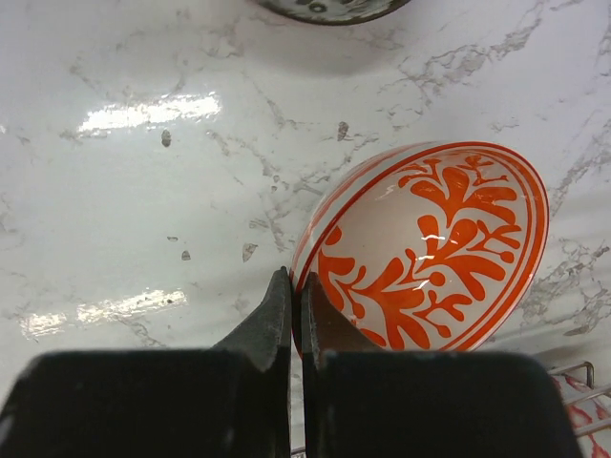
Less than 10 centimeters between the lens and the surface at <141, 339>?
No
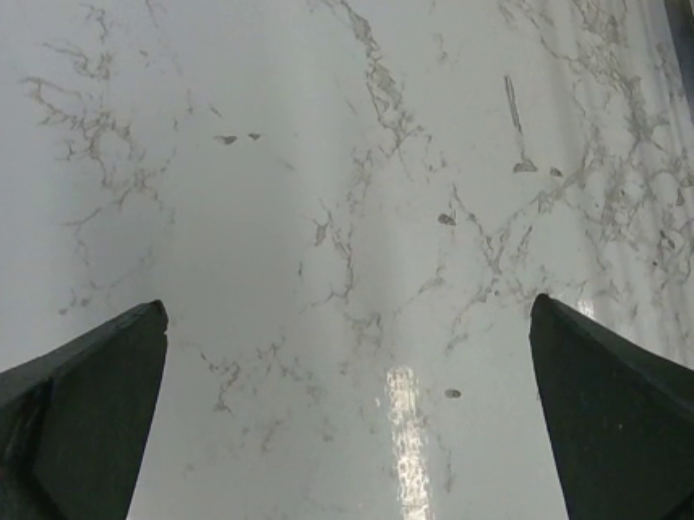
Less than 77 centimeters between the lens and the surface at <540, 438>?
Yes
